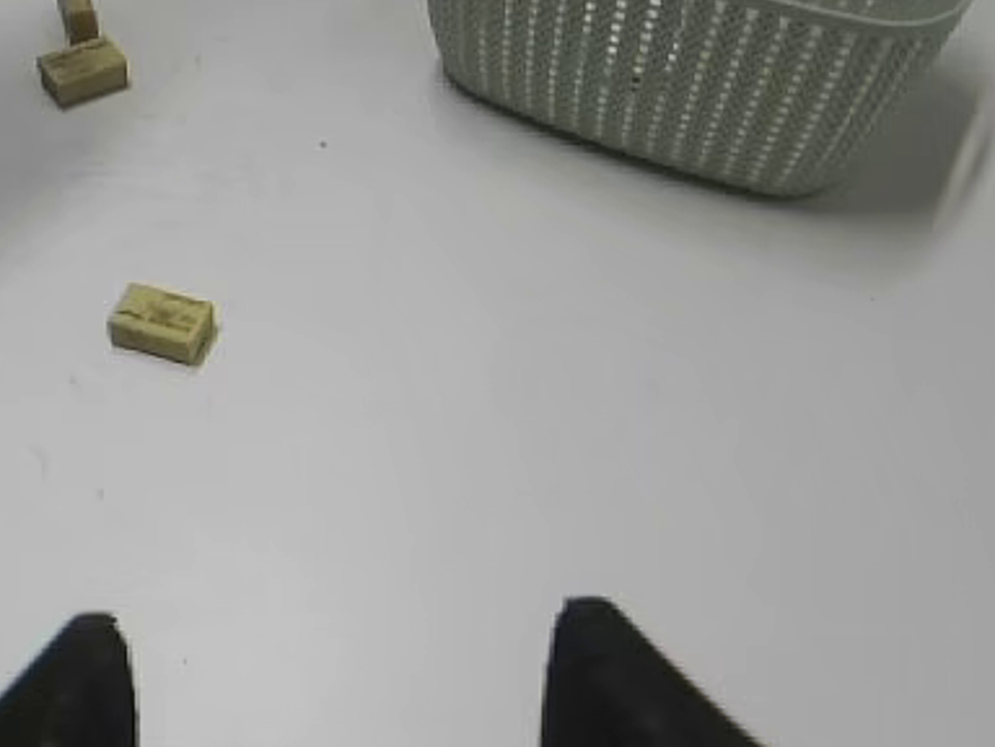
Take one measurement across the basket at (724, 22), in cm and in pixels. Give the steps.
Actual size ~ 18.8 cm
Edge pixels: (436, 31), (949, 31)
Apparent size = 949 - 436 = 513 px
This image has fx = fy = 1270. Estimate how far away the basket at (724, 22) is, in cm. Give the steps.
Depth = focal length * actual size / apparent size = 1270 * 18.8 / 513 = 46.5 cm
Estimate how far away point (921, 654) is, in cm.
37.6
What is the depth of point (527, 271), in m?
0.472
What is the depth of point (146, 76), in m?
0.535
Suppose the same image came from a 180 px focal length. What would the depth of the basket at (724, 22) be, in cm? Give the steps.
Depth = focal length * actual size / apparent size = 180 * 18.8 / 513 = 6.6 cm
